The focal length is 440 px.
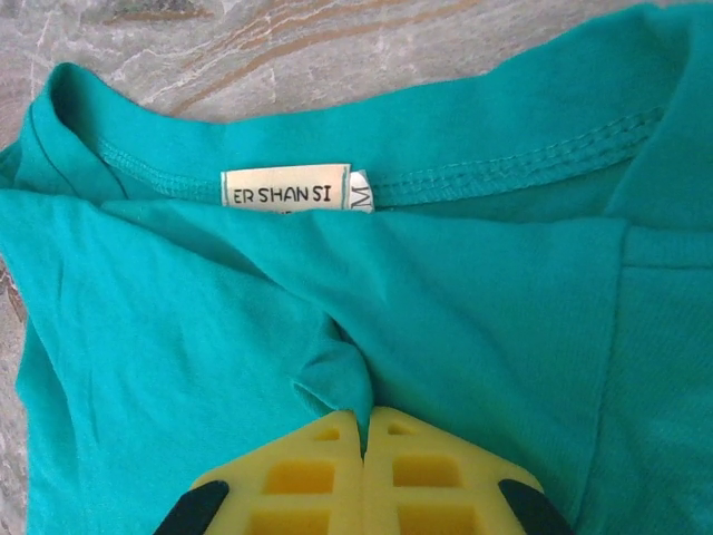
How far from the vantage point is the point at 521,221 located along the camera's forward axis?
3.15 inches

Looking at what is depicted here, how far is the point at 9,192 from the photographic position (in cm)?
16.6

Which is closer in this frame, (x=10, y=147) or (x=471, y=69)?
(x=471, y=69)

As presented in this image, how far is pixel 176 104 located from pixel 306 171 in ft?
0.188

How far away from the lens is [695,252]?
64 millimetres

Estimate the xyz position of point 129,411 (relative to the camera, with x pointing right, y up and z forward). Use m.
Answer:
(-0.075, -0.047, 0.141)

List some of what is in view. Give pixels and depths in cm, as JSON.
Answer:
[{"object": "neck label", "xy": [295, 190], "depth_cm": 10.4}]

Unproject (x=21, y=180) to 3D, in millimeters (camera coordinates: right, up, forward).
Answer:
(-134, 35, 172)

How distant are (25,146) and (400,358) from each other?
172mm

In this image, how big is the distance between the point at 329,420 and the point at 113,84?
135mm

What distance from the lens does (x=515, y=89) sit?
0.258 feet

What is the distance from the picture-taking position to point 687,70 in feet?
0.208

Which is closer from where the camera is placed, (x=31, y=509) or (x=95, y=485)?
(x=95, y=485)

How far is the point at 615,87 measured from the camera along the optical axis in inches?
2.80

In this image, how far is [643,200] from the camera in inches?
2.68

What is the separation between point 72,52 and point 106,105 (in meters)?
0.032

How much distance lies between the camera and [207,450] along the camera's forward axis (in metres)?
0.123

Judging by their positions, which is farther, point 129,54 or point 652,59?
point 129,54
